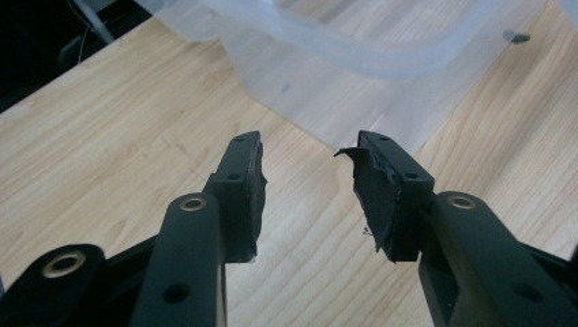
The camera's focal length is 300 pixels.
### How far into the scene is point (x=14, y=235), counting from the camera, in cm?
Roughly 24.2 cm from the viewpoint.

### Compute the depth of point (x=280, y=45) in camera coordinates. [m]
0.196 m or so.

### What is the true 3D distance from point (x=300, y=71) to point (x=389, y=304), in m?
That's roughly 0.157 m.

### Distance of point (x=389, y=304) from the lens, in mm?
That's 167 mm.

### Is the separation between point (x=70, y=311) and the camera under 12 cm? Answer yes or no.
yes

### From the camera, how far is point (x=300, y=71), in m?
It's roughly 0.206 m from the lens.

